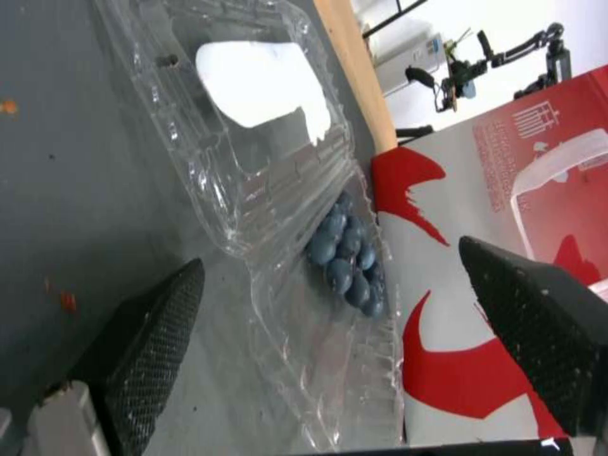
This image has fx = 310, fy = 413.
> From where this photo was taken, how far away is the spot at pixel (x=142, y=254)? No need to be exact.
approximately 0.12 m
> From where this photo was taken, how far away is the spot at pixel (x=315, y=35)? No need to be exact.
approximately 0.35 m
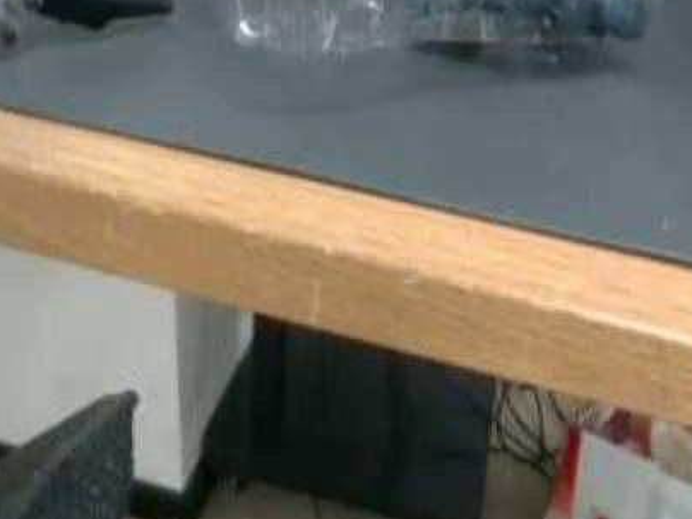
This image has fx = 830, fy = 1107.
> From where this photo was taken, how far away is the spot at pixel (x=566, y=355)? No need to be exact.
approximately 0.24 m
> From where this photo was taken, how far away is the spot at pixel (x=235, y=410)? No need to be exact.
approximately 1.40 m
